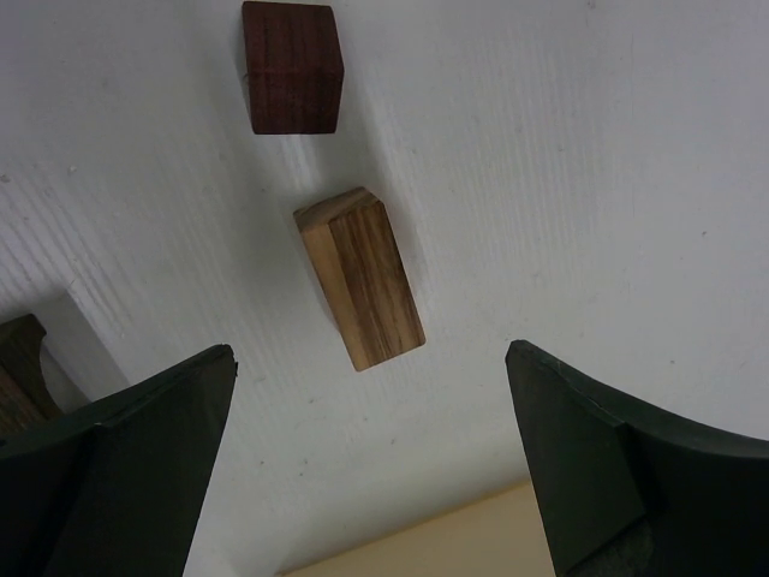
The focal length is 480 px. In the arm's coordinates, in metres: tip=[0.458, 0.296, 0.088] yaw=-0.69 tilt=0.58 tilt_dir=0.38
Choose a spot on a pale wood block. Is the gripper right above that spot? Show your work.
Pale wood block: at (345, 228)
Where the gripper would land: (351, 320)
Gap right in the picture: about -0.001 m
Gap up in the picture: about 0.034 m
Picture right, in the arm's axes = (cos(yaw), sin(yaw)) = (cos(-0.69), sin(-0.69)) = (0.771, -0.637)
Picture up, in the arm's axes = (-sin(yaw), cos(yaw)) = (0.637, 0.771)
Move = gap right * picture right + gap up * picture up = -0.001 * (0.771, -0.637) + 0.034 * (0.637, 0.771) = (0.021, 0.027) m
New position = tip + move = (0.458, 0.296) + (0.021, 0.027) = (0.479, 0.323) m
Distance to move = sqrt(0.021^2 + 0.027^2) = 0.034 m
Lined up (within 0.02 m)? 0.034 >= 0.02, so no
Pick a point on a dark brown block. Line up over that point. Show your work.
Dark brown block: at (294, 65)
Where the gripper would land: (351, 320)
Gap right in the picture: about -0.013 m
Gap up in the picture: about 0.084 m
Picture right, in the arm's axes = (cos(yaw), sin(yaw)) = (cos(-0.69), sin(-0.69)) = (0.771, -0.637)
Picture up, in the arm's axes = (-sin(yaw), cos(yaw)) = (0.637, 0.771)
Move = gap right * picture right + gap up * picture up = -0.013 * (0.771, -0.637) + 0.084 * (0.637, 0.771) = (0.043, 0.073) m
New position = tip + move = (0.458, 0.296) + (0.043, 0.073) = (0.501, 0.369) m
Distance to move = sqrt(0.043^2 + 0.073^2) = 0.085 m
Lined up before the move (within 0.02 m)? 0.085 >= 0.02, so no
